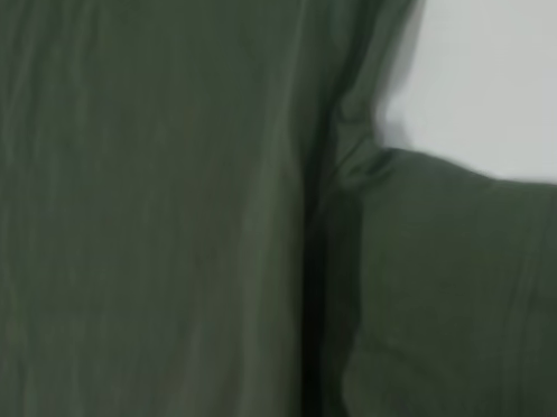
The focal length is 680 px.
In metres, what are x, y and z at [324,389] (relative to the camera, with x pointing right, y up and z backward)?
(0.017, -0.068, -0.253)

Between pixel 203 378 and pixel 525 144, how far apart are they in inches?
6.16

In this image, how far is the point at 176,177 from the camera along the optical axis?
1.082 ft

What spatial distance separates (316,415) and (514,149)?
0.12 meters

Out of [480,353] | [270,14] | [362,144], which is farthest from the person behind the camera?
[270,14]

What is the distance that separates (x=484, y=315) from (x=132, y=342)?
160 mm

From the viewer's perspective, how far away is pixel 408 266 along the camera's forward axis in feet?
0.83

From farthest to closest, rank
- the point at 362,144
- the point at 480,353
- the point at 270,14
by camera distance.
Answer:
the point at 270,14 > the point at 362,144 > the point at 480,353

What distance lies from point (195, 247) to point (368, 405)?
0.361ft

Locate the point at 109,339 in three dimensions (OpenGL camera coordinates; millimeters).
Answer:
(-80, -62, -320)

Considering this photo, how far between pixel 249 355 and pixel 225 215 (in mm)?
66

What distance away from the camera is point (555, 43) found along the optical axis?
0.838 ft

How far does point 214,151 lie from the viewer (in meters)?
0.32

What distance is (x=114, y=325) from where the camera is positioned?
0.32m

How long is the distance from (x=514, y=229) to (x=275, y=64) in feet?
0.46

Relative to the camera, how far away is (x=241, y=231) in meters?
0.30

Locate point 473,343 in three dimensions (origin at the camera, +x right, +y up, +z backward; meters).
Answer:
(0.066, -0.046, -0.231)

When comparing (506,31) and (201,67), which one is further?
(201,67)

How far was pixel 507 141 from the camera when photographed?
0.25 meters

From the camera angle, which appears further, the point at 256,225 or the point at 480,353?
the point at 256,225

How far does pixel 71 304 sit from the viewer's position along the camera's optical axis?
0.34m

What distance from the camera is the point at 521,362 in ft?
0.73

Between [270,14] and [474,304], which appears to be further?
[270,14]
